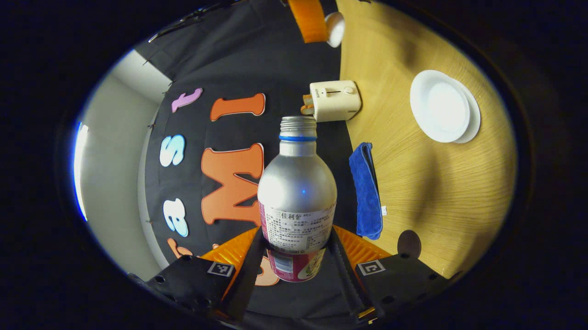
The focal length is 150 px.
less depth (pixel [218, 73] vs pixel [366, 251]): Pixel [366, 251].
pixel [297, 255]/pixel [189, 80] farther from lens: Pixel [189, 80].
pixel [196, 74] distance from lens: 54.5 cm.
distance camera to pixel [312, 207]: 8.7 cm.
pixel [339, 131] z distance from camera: 54.3 cm.
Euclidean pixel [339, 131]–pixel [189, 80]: 89.5 cm.
